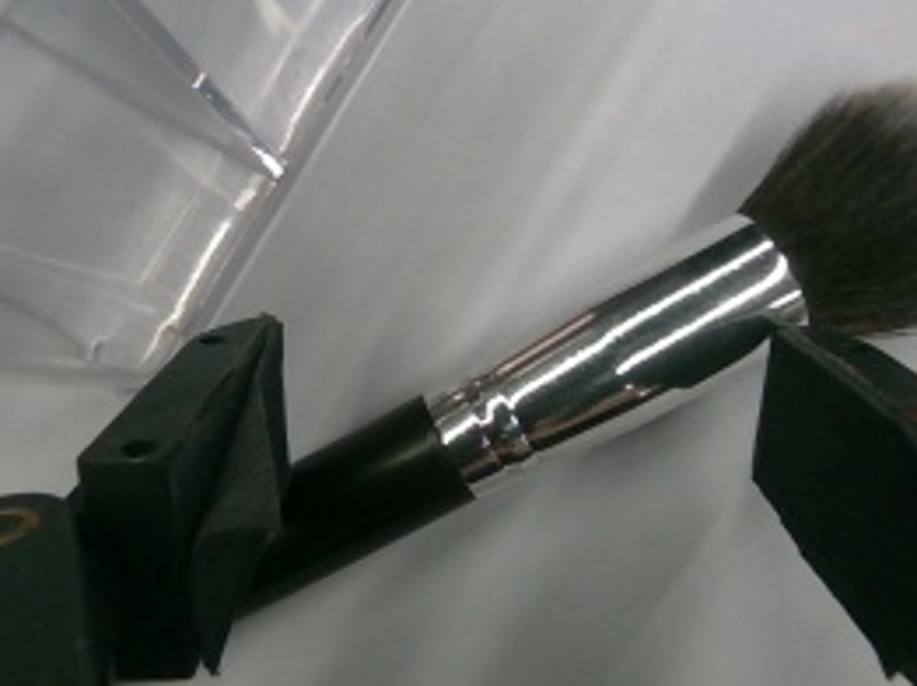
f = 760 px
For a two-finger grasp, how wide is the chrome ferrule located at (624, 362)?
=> 1.7 centimetres
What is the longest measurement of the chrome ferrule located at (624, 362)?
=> 5.1 centimetres
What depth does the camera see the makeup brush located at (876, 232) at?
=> 9.8 centimetres
